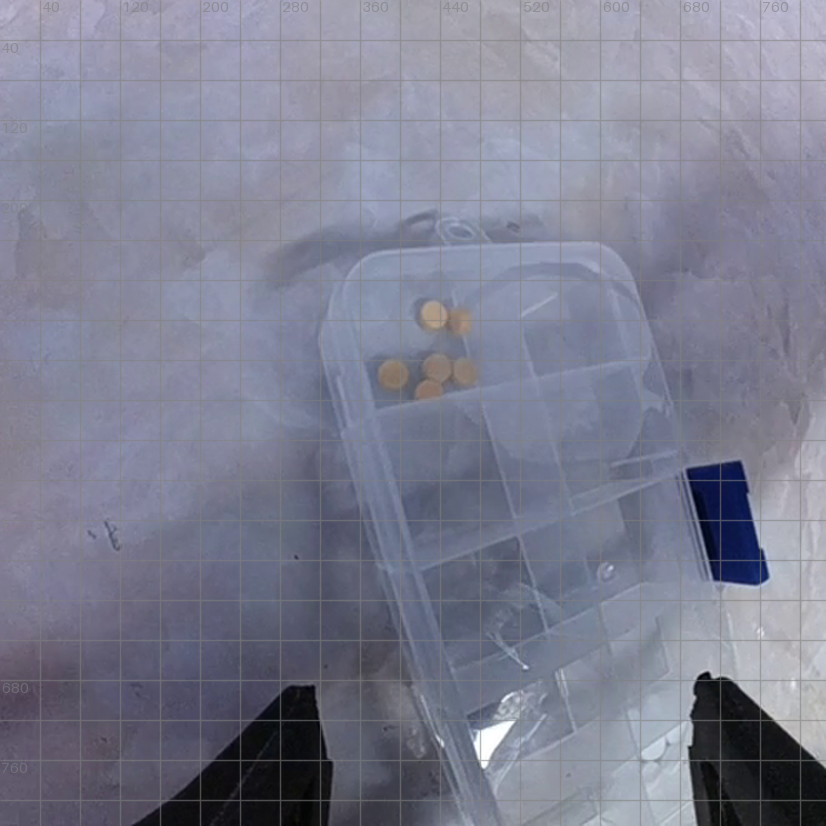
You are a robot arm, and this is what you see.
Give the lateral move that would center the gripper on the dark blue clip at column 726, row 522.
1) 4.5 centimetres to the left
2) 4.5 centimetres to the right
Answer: 2
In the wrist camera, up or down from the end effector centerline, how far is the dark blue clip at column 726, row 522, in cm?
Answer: 1.6 centimetres up
